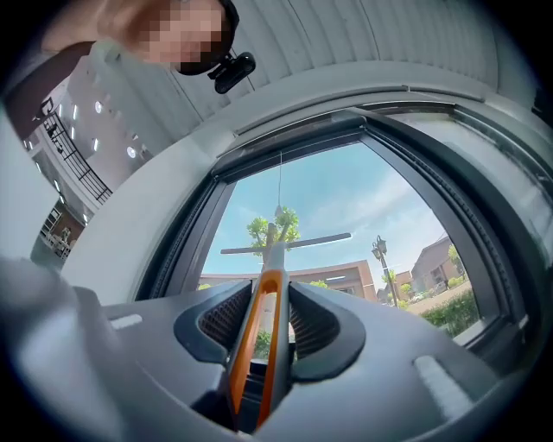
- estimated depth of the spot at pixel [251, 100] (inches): 38.0
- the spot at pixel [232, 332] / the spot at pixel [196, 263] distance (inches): 19.3
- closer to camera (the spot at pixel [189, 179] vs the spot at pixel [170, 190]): spot at pixel [170, 190]
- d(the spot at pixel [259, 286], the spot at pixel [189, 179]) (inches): 27.2
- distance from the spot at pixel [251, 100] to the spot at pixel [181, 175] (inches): 40.2
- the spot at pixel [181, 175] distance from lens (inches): 21.2
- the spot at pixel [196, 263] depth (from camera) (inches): 18.2
